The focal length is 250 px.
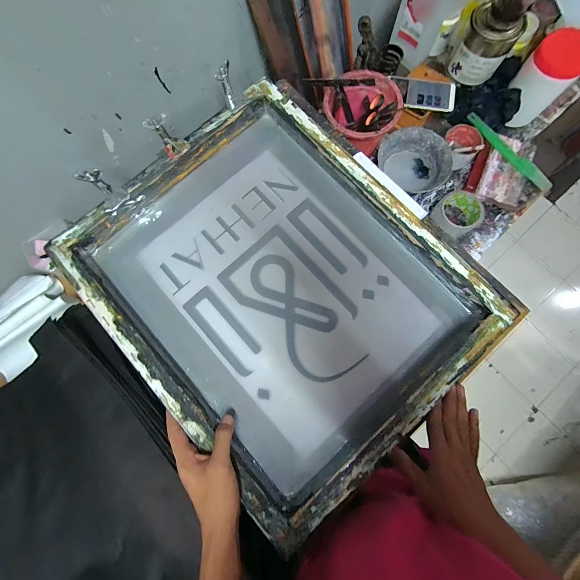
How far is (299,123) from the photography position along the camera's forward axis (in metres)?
0.412

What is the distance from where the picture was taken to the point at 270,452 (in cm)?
36.7

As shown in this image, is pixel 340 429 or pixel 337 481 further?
pixel 340 429

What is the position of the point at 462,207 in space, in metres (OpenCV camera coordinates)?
(0.395, -0.190, 0.575)

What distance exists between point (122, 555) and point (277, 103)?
2.414 ft

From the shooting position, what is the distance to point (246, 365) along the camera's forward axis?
0.391 metres

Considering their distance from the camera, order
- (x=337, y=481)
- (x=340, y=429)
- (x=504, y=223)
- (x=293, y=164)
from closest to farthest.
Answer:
1. (x=337, y=481)
2. (x=340, y=429)
3. (x=293, y=164)
4. (x=504, y=223)

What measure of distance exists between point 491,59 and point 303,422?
0.819 metres

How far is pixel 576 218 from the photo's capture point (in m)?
1.345

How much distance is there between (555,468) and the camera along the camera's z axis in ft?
3.604

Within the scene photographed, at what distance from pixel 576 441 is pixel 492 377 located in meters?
0.383

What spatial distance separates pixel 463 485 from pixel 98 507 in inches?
20.70

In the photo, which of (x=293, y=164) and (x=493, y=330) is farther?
(x=293, y=164)

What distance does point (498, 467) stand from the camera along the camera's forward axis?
112.4cm

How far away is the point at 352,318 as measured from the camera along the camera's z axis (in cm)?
39.9

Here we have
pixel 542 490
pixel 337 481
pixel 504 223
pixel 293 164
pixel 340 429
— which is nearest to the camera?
pixel 337 481

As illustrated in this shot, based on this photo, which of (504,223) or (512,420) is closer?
(504,223)

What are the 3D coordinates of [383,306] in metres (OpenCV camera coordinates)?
(0.150, 0.027, 0.404)

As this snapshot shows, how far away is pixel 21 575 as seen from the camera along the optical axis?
37.2 cm

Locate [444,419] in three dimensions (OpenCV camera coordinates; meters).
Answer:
(0.216, 0.180, 0.349)

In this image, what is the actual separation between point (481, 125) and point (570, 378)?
4.507 ft

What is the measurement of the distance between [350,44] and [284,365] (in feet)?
2.343

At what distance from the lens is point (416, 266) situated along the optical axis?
16.15 inches
